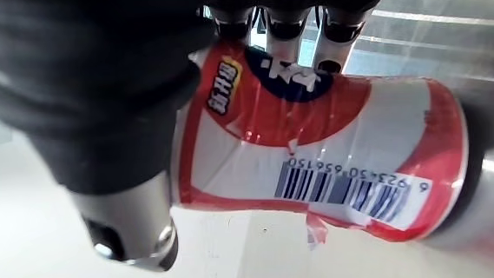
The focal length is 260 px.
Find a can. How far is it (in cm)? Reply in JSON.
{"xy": [361, 152], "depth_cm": 9.1}
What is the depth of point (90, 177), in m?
0.061
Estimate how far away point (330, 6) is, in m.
0.090
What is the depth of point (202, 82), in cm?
8.4
